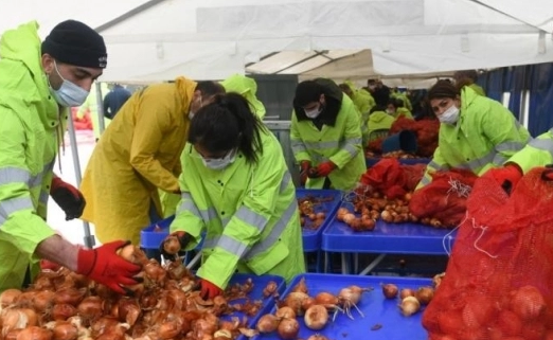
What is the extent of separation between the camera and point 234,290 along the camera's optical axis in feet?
7.71

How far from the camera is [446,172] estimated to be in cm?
381

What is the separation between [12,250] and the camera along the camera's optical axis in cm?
228

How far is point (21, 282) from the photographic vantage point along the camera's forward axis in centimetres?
243

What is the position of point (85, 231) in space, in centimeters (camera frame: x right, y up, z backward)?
(-220, -72, -626)

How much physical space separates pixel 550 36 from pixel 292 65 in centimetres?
680

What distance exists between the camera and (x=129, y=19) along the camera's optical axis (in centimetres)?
575

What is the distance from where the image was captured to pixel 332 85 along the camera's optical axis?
4.89 meters

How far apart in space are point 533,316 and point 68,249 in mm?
1543

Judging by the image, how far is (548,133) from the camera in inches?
82.6

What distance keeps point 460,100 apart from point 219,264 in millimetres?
2477

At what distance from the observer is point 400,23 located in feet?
16.3

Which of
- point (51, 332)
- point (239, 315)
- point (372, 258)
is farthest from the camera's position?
point (372, 258)

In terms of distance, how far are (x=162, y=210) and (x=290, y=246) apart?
215 centimetres

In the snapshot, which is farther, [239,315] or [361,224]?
[361,224]

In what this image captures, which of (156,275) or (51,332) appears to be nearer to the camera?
(51,332)

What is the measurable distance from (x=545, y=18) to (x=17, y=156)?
4.79 metres

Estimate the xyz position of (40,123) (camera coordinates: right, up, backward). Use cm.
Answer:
(-92, 18, -217)

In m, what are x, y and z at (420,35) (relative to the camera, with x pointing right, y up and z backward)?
(1.34, 1.25, -4.86)

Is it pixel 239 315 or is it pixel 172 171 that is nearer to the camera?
pixel 239 315

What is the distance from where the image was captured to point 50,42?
2.21 metres

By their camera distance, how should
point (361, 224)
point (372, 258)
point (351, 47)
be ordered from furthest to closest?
point (351, 47) > point (372, 258) > point (361, 224)

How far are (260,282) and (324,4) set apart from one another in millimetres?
3270
